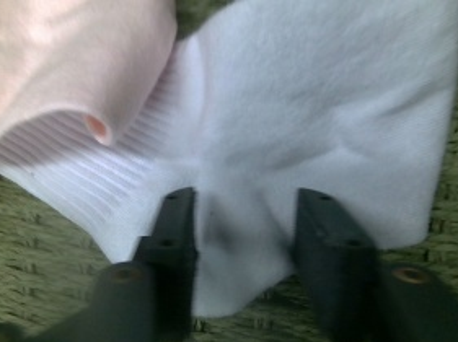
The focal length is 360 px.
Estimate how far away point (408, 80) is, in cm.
9.2
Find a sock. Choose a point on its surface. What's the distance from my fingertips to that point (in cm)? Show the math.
Where the fingertips would meet: pixel (242, 215), depth ≈ 11.2 cm
Sock: pixel (300, 101), depth ≈ 8.0 cm
Forward = object depth - fingertip depth = 8.0 - 11.2 = -3.2 cm
Right of the fingertips ≈ 1.1 cm
Down from the fingertips ≈ -2.7 cm
Straight-line distance = √(forward² + right² + down²) = √((-3.2)² + 1.1² + (-2.7)²) = 4.3 cm
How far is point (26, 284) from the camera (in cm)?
14.6
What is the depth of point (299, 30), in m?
0.087
